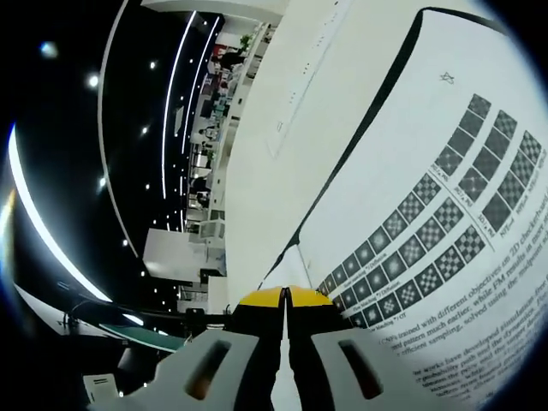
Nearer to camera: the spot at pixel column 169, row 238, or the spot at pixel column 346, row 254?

the spot at pixel column 346, row 254

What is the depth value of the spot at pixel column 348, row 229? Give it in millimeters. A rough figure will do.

roughly 85 millimetres

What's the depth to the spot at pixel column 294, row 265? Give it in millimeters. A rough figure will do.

roughly 132 millimetres

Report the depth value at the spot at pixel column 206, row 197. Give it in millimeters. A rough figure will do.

roughly 4461 millimetres

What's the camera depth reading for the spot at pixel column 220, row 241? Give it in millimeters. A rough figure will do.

roughly 3214 millimetres

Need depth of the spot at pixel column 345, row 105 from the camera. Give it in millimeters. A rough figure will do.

roughly 107 millimetres

